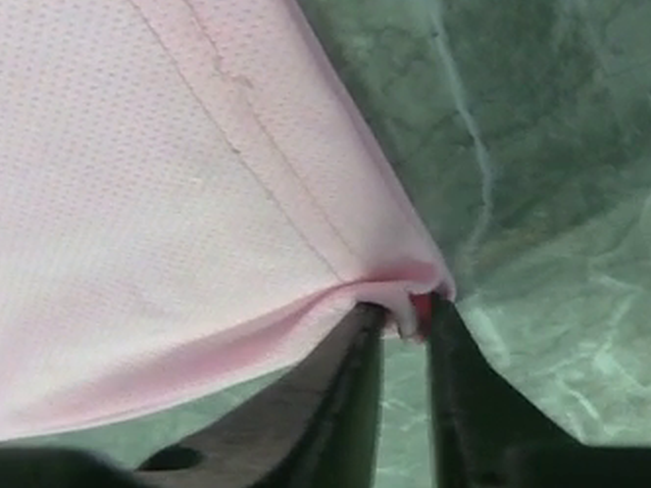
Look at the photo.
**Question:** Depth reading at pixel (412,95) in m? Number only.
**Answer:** 0.110

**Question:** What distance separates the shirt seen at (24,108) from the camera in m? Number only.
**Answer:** 0.114

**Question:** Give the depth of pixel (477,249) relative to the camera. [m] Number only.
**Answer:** 0.138

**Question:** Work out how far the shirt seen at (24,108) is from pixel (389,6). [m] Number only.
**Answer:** 0.053

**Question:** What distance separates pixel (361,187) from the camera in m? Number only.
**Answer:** 0.124

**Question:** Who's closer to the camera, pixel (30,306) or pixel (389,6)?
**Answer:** pixel (389,6)

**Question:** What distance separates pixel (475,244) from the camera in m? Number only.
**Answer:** 0.137

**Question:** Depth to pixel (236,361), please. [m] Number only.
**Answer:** 0.169

